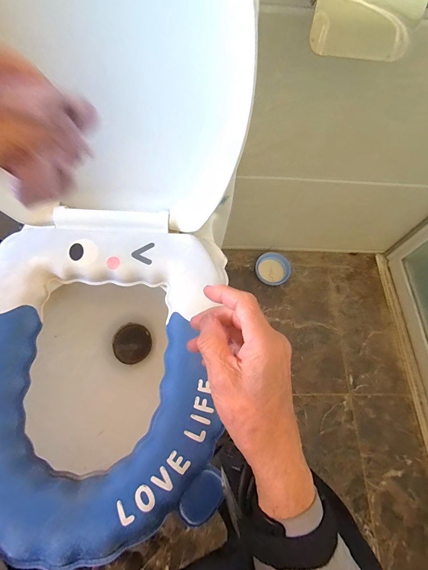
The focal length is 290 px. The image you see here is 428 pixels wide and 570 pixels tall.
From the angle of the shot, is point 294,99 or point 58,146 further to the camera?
point 294,99

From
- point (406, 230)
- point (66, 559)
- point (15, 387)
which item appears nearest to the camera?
point (66, 559)

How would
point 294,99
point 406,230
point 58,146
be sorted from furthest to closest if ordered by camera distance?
point 406,230 > point 294,99 > point 58,146

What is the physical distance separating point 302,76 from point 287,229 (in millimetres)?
411

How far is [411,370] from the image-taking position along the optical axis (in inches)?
31.89

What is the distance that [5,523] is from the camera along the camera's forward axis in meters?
0.311

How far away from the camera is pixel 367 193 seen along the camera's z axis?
0.699 meters

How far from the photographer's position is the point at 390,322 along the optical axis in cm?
86.0

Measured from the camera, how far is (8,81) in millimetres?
209

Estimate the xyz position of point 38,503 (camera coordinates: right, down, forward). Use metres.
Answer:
(-0.196, 0.244, 0.321)

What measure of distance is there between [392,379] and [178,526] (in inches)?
25.96

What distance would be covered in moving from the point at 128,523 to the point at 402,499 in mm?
725

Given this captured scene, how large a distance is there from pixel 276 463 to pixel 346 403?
0.669 m

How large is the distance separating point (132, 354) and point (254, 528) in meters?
0.423

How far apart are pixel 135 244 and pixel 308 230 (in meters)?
0.576

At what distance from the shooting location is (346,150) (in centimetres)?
58.5

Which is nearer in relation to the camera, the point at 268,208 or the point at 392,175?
the point at 392,175

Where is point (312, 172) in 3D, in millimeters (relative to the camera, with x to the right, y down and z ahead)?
(219, -250, 640)

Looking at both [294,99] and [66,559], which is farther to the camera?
[294,99]

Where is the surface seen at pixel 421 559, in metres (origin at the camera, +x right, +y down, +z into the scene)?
(0.478, 0.635, 0.663)

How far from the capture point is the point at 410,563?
0.663 m

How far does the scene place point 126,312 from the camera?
0.638 metres

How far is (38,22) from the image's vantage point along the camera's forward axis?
30.6cm
